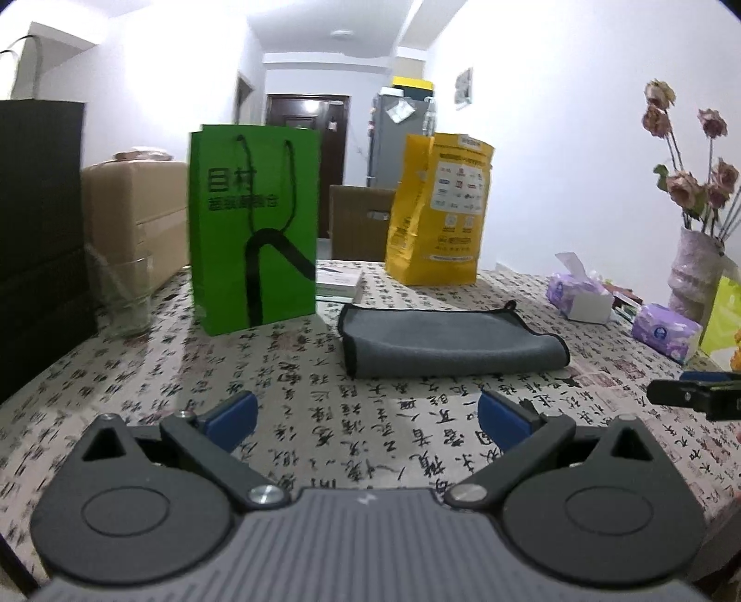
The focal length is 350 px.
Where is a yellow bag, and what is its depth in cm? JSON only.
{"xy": [433, 243], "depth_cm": 66.1}
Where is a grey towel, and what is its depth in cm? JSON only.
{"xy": [446, 350], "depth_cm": 38.8}
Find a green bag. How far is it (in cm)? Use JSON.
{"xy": [253, 186], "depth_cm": 40.4}
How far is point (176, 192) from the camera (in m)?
0.563
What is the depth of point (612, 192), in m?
0.903
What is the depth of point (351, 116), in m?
4.317
